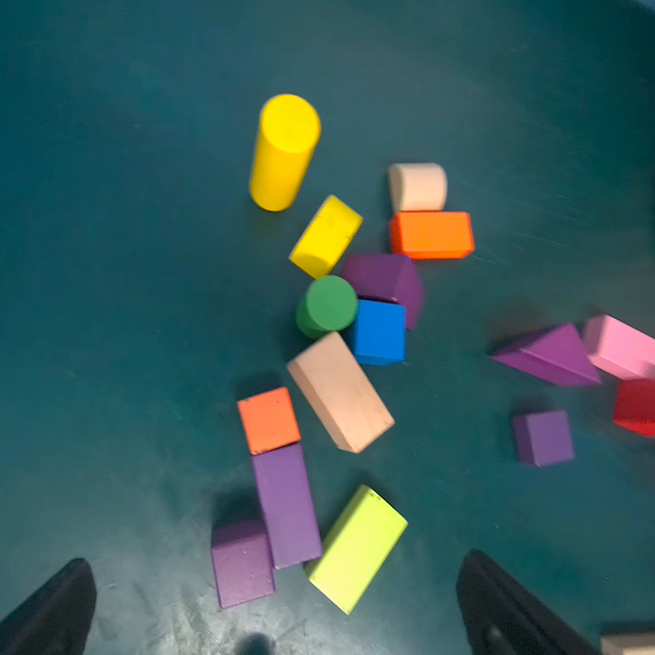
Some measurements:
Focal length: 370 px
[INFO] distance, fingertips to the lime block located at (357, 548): 0.133 metres
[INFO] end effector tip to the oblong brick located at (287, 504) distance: 0.114 metres
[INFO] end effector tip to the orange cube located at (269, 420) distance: 0.115 metres
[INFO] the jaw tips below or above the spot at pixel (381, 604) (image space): above
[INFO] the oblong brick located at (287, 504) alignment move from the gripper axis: right 0.008 metres; down 0.074 metres
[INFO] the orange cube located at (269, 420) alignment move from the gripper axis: left 0.002 metres; down 0.037 metres
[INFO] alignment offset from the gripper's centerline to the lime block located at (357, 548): right 0.048 metres; down 0.097 metres
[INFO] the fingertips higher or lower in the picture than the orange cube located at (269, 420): lower
